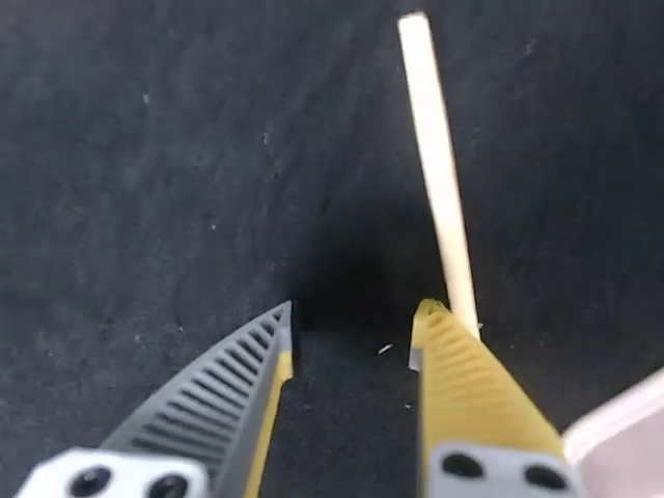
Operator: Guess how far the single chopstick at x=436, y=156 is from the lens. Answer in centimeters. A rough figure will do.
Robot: About 10 cm from the camera.
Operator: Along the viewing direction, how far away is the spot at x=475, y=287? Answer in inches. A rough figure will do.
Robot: Estimated at 4 in.
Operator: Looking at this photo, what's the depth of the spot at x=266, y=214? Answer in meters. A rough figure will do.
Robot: It's about 0.10 m away.
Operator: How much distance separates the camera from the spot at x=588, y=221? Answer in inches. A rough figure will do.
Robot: The camera is 4 in from the spot at x=588, y=221.
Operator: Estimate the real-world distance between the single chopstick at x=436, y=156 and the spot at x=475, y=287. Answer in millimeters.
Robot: Around 35 mm.
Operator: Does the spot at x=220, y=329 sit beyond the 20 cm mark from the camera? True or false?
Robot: false
